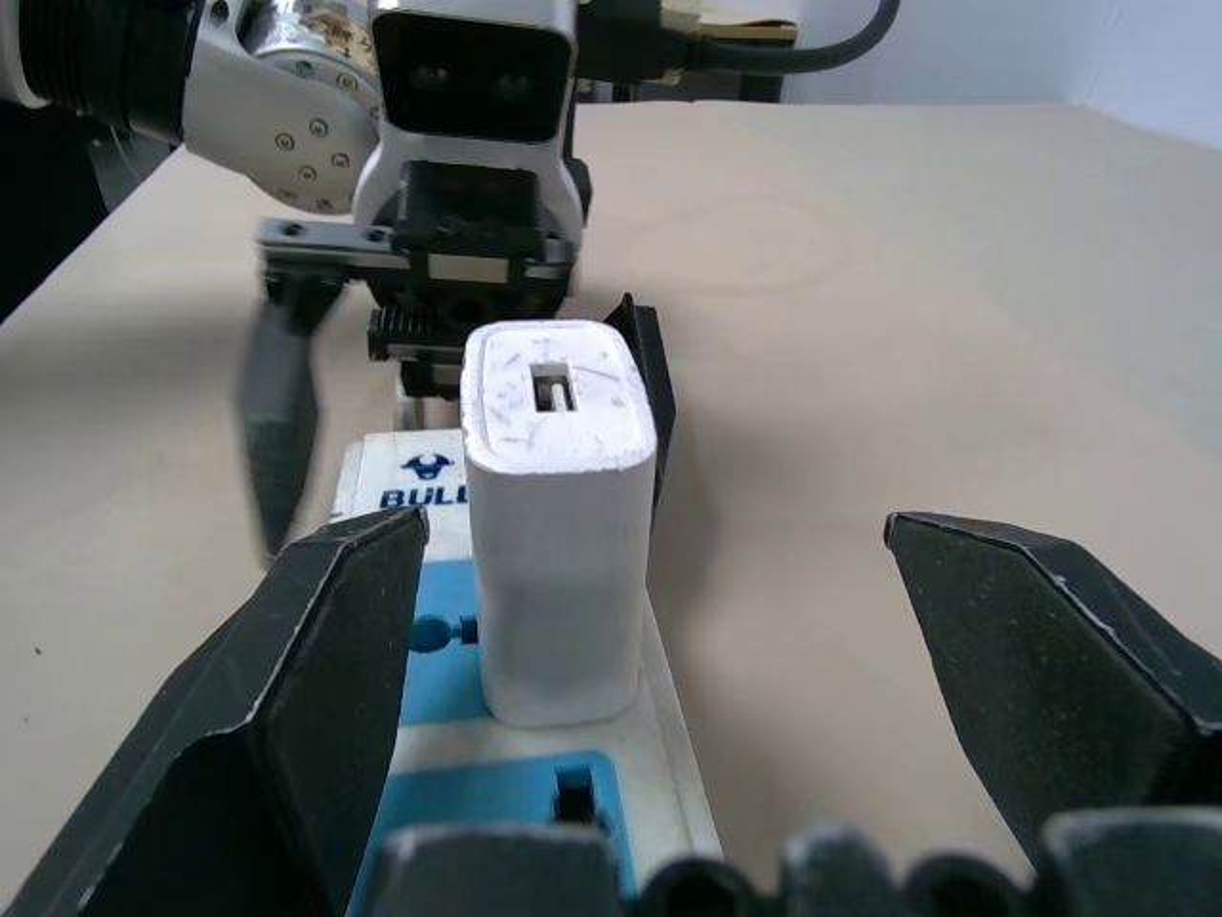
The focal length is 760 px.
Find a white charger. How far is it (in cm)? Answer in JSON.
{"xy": [558, 421], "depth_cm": 9.8}
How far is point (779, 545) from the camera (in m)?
0.184
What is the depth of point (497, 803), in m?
0.097
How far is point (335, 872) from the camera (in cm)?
6.7
